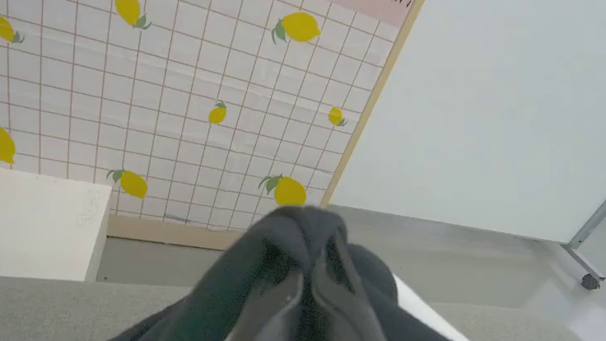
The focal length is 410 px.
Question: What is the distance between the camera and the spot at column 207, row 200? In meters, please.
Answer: 0.865 m

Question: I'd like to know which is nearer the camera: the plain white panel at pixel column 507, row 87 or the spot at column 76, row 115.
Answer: the spot at column 76, row 115

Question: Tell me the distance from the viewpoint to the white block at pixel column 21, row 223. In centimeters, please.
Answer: 64.2 cm

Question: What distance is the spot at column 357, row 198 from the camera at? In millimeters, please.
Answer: 1190 mm

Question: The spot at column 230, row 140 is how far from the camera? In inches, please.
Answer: 31.5 in

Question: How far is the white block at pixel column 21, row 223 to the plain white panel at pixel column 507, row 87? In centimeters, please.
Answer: 113.6 cm

